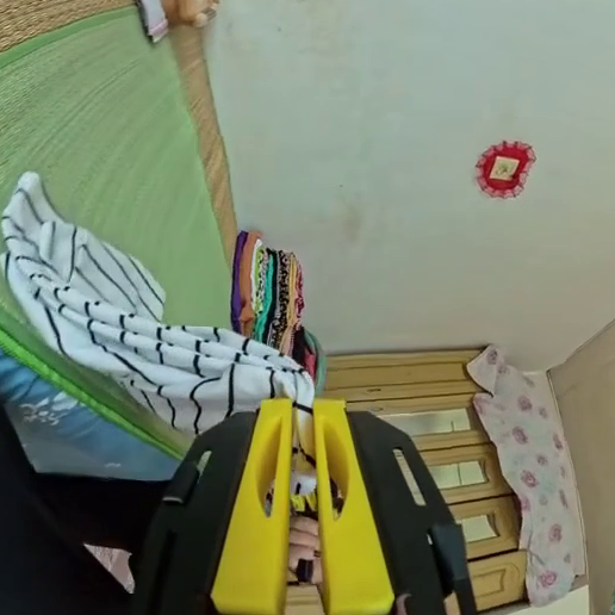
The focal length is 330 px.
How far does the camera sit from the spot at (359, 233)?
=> 2.21 m
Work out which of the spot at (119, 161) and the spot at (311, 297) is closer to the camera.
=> The spot at (119, 161)
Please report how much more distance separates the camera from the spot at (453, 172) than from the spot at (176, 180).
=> 0.84 m
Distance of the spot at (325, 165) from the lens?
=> 1.80 m
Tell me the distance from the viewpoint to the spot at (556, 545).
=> 2.08 m
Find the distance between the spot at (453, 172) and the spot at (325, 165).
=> 0.72 m
